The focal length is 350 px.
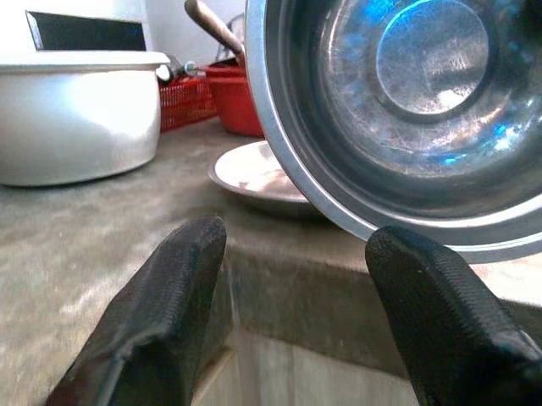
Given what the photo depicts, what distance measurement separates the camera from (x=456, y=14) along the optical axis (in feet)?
0.51

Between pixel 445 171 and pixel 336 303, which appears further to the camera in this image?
pixel 336 303

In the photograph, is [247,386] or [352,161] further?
[247,386]

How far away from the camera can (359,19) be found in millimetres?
159

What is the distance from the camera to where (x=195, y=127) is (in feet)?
2.15

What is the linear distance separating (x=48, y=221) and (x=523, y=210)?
0.32 m

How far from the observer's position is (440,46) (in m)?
0.16

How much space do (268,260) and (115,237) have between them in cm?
11.3

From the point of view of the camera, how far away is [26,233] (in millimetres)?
258

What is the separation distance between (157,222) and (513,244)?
0.23 meters

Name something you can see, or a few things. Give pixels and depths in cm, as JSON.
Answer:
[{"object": "shallow metal dish", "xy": [254, 177], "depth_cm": 33.7}]

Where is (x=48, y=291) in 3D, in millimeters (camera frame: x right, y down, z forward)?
(-123, 49, 188)

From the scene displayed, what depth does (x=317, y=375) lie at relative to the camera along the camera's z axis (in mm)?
257

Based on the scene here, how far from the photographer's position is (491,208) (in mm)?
151

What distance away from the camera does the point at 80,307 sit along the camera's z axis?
0.17m

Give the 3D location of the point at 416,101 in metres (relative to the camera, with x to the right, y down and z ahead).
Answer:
(0.069, -0.049, 0.167)

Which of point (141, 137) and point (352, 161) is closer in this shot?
point (352, 161)

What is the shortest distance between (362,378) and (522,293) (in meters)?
0.12
